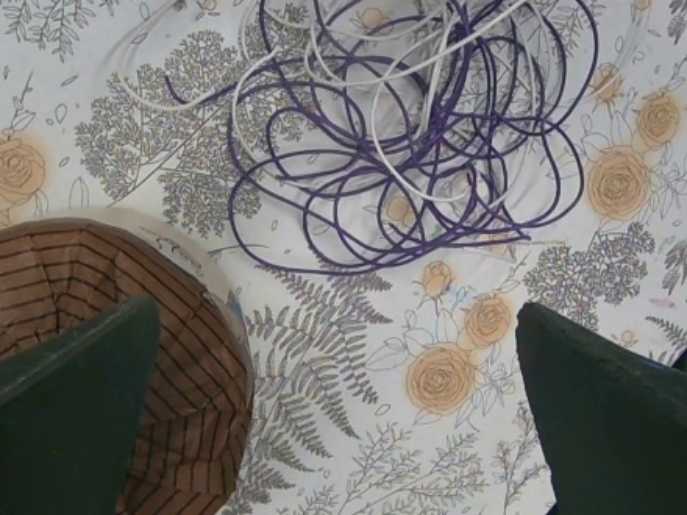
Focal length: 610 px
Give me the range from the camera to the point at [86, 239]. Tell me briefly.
The camera is 7.0 inches from the point at [86, 239].
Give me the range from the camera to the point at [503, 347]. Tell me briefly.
The camera is 13.6 inches from the point at [503, 347].
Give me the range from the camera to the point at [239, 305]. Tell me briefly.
The camera is 11.6 inches from the point at [239, 305].
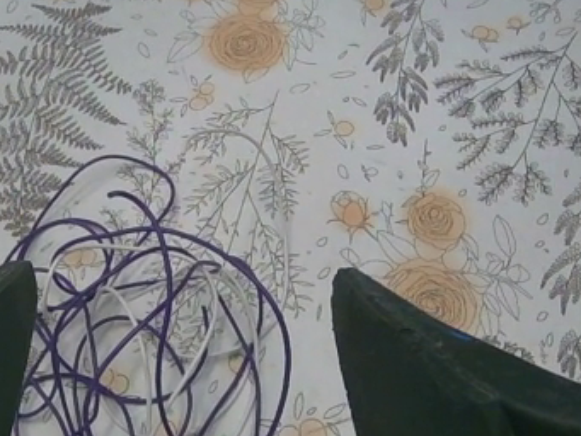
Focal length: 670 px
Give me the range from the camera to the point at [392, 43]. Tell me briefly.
The camera is 14.8 inches from the point at [392, 43].
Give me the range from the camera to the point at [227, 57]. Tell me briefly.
The camera is 14.5 inches from the point at [227, 57].
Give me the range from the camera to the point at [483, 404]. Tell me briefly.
The camera is 3.1 inches from the point at [483, 404].
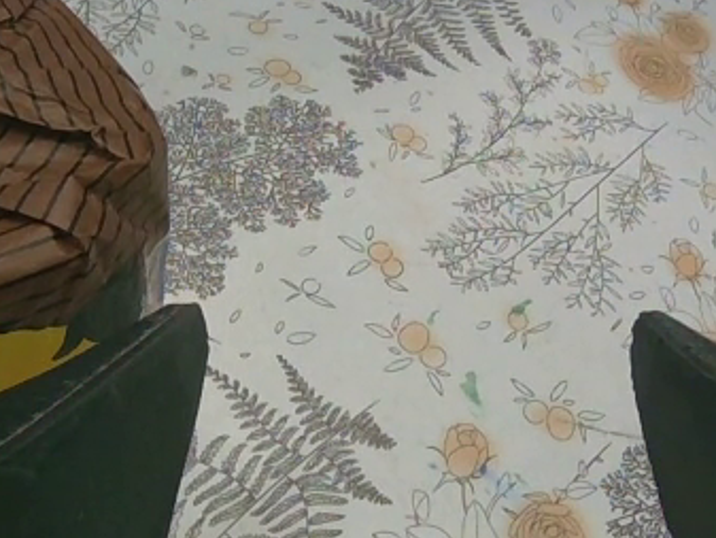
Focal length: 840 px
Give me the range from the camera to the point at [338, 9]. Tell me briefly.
The camera is 15.0 inches from the point at [338, 9].
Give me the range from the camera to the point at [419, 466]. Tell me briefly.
The camera is 11.0 inches from the point at [419, 466].
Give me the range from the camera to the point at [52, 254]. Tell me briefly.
The camera is 5.7 inches from the point at [52, 254].
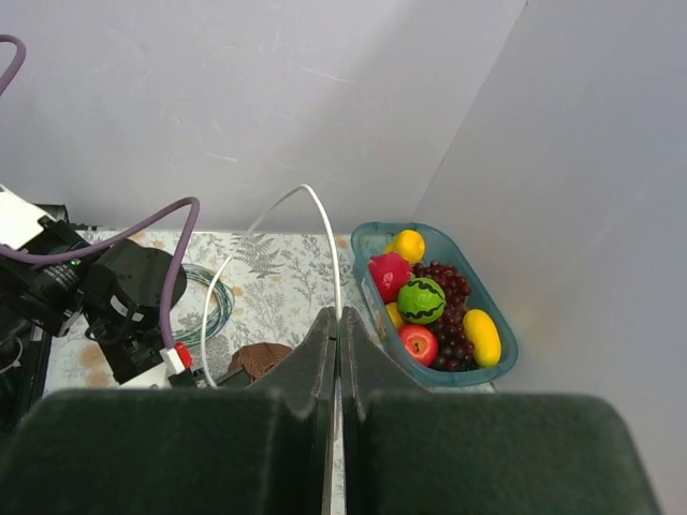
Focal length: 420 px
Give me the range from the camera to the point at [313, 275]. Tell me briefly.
The camera is 33.0 inches from the point at [313, 275].
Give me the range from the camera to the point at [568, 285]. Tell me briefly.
The camera is 26.5 inches from the point at [568, 285].
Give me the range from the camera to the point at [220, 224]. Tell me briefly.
The camera is 34.9 inches from the point at [220, 224].
